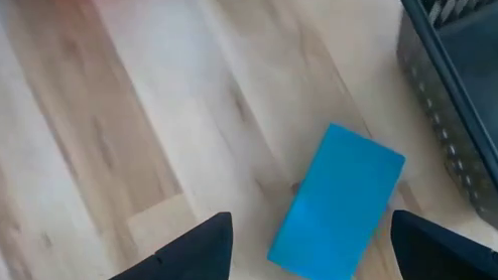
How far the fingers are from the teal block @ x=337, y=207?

Approximately 2.6 cm.

